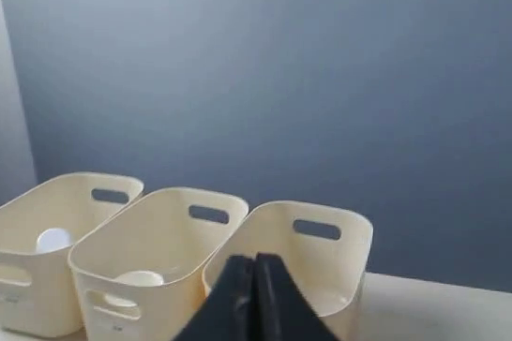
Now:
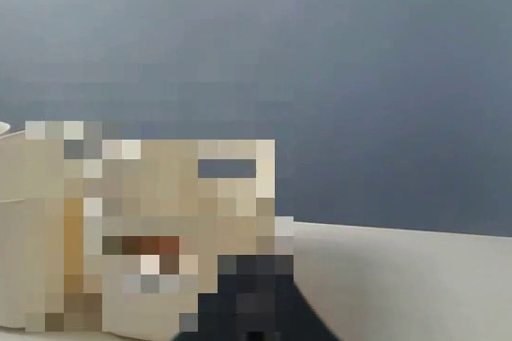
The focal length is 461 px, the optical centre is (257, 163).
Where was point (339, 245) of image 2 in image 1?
[426, 312]
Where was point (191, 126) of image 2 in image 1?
[287, 169]
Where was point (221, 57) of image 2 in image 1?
[317, 110]
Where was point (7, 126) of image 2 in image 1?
[142, 186]
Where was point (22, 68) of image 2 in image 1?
[144, 116]
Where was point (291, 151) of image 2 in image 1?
[380, 196]
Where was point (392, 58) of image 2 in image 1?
[487, 114]
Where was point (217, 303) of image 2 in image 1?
on the gripper
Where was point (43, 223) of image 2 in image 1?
[180, 301]
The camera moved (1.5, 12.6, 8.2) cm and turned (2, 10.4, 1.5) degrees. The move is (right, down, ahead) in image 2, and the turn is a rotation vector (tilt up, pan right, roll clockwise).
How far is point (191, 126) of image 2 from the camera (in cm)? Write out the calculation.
In image 1: (287, 169)
Lens distortion: small
Without the rotation = (287, 169) rotated by (-2, -10.4, -1.5) degrees = (203, 186)
Shift in y = 186 − 126 = 60 px
Pixels from centre = 186 − 163 = 23 px
Depth = (focal length × move down − pixels from centre × move ahead) / shift = (461 × 12.6 − 23 × 8.2) / 60 = (5808.6 − 188.6) / 60 = 5620 / 60 = 93.7 cm
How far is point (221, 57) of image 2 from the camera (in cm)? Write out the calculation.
In image 1: (317, 110)
Lens distortion: small
Without the rotation = (317, 110) rotated by (-2, -10.4, -1.5) degrees = (232, 126)
Shift in y = 126 − 57 = 69 px
Pixels from centre = 126 − 163 = -37 px
Depth = (focal length × move down − pixels from centre × move ahead) / shift = (461 × 12.6 − (-37) × 8.2) / 69 = (5808.6 − (-303.4)) / 69 = 6112 / 69 = 88.6 cm
